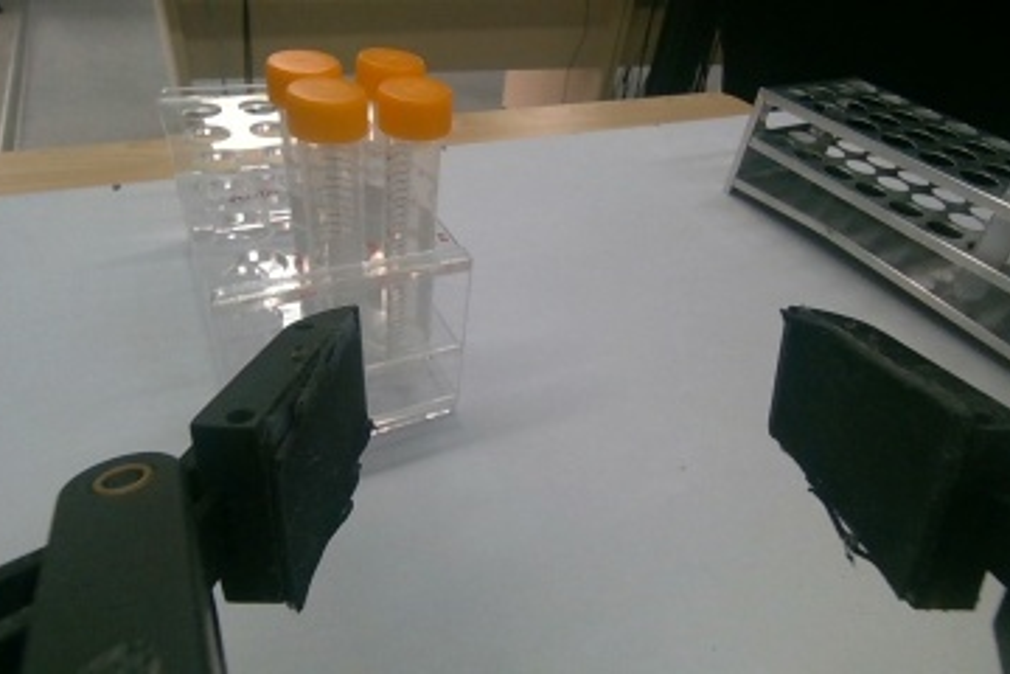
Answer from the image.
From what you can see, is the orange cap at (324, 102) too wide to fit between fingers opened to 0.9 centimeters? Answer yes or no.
Yes.
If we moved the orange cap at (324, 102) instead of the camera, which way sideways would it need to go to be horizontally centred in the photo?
Right.
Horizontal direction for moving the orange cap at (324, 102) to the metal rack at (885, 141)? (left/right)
Right.
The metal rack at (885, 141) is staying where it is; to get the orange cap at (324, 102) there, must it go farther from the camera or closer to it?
Farther.
